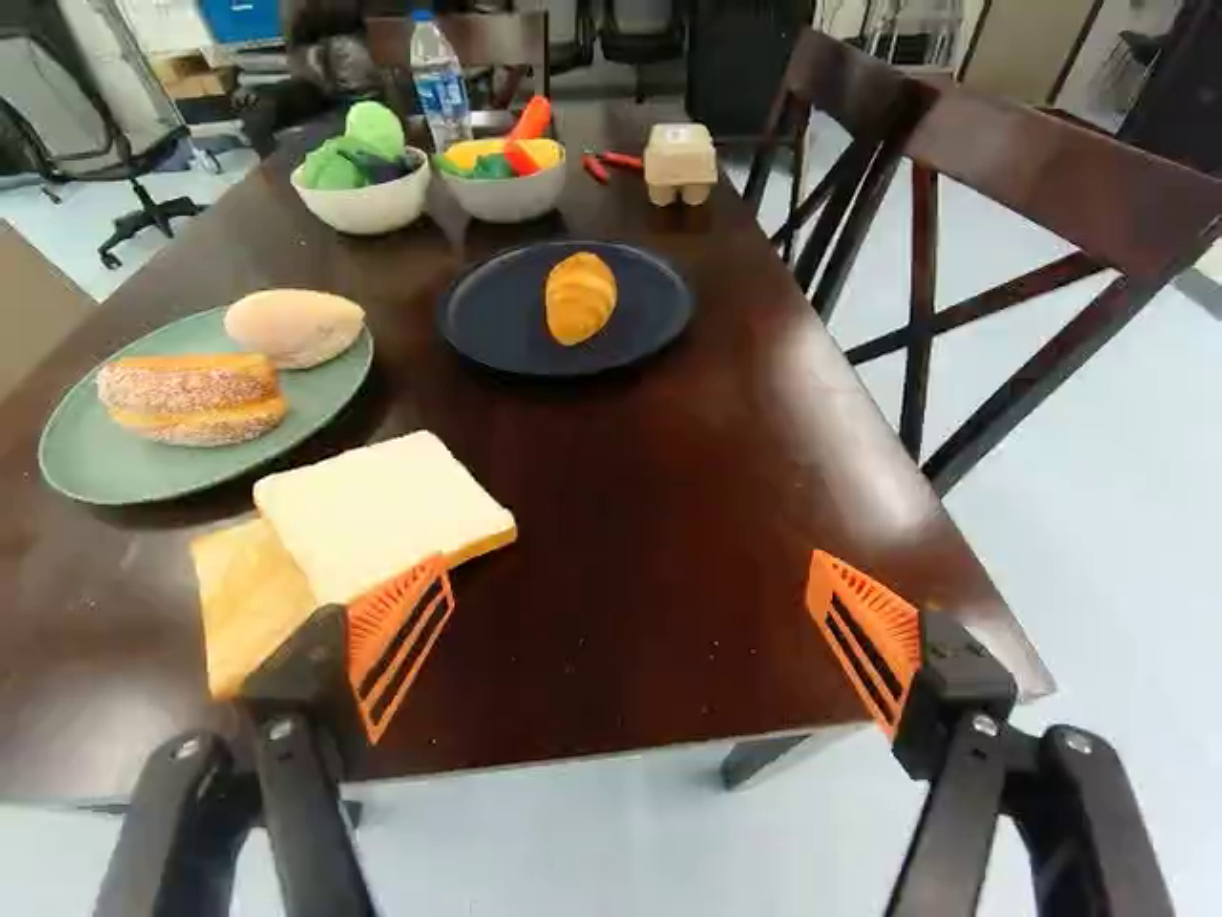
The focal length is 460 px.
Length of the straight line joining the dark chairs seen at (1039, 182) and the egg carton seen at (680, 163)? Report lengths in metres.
Roughly 0.394 m in a straight line.
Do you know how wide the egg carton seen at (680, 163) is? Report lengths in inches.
Roughly 3.8 in.
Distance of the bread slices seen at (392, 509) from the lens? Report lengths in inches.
10.8 in or so.
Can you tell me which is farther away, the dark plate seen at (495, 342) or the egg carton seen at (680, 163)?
It's the egg carton.
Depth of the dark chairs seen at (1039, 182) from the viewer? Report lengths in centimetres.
The dark chairs seen at (1039, 182) sits about 40.0 cm away.
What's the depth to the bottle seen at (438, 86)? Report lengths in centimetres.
Roughly 53.4 cm from the viewpoint.
